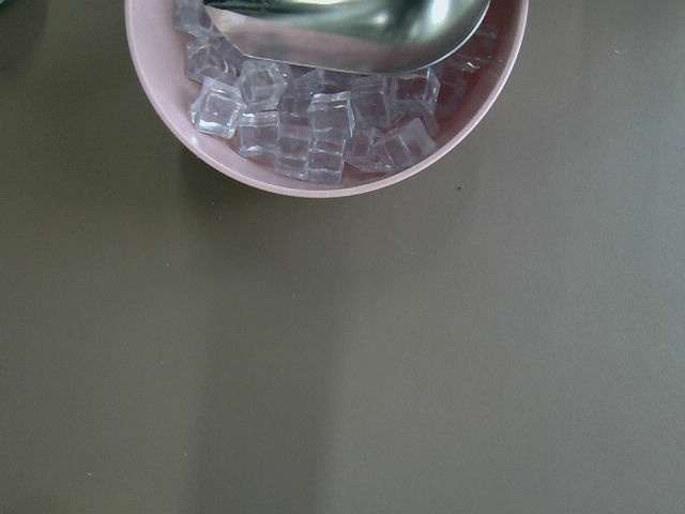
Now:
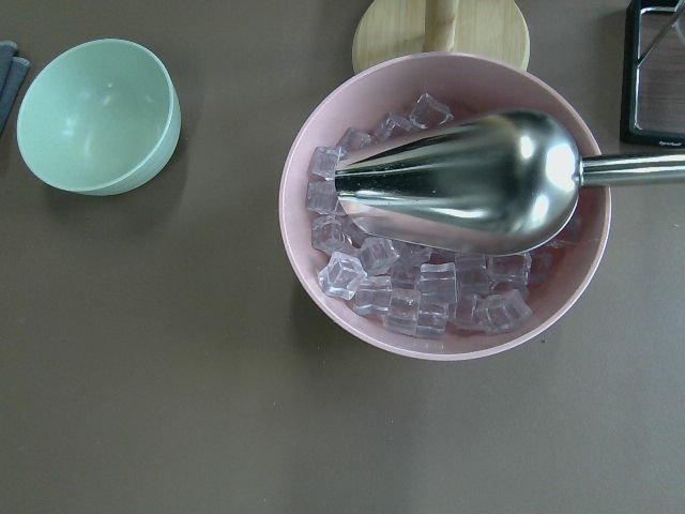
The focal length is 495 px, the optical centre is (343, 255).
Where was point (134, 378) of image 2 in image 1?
[10, 244]
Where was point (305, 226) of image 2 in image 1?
[175, 51]
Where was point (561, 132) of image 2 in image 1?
out of view
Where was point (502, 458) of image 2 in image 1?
[410, 312]
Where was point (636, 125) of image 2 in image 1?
out of view
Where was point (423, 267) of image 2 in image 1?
[315, 97]
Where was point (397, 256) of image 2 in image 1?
[285, 84]
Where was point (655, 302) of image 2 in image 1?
[584, 140]
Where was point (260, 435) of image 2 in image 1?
[154, 298]
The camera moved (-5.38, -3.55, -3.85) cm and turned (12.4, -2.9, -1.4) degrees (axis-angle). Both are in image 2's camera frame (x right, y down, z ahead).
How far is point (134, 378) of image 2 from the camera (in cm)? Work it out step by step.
Same point in image 1: (10, 244)
Lens distortion: small
Corrected for the turn = (10, 244) rotated by (-12.4, 2.9, 1.4) degrees = (39, 343)
Disparity in x = 39 − 134 = -95 px
Pixels from centre = 39 − 343 = -304 px
Depth = (focal length × move right − pixels from centre × move ahead) ÷ disparity = (495 × (-5.38) − (-304) × (-3.85)) ÷ (-95) = (-2663.1 − 1170.4) ÷ (-95) = -3833.5 ÷ (-95) = 40.4 cm
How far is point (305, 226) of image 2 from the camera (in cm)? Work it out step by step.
Same point in image 1: (175, 51)
Lens distortion: small
Corrected for the turn = (175, 51) rotated by (-12.4, 2.9, 1.4) degrees = (215, 166)
Disparity in x = 215 − 305 = -90 px
Pixels from centre = 215 − 343 = -128 px
Depth = (focal length × move right − pixels from centre × move ahead) ÷ disparity = (495 × (-5.38) − (-128) × (-3.85)) ÷ (-90) = (-2663.1 − 492.8) ÷ (-90) = -3155.9 ÷ (-90) = 35.1 cm
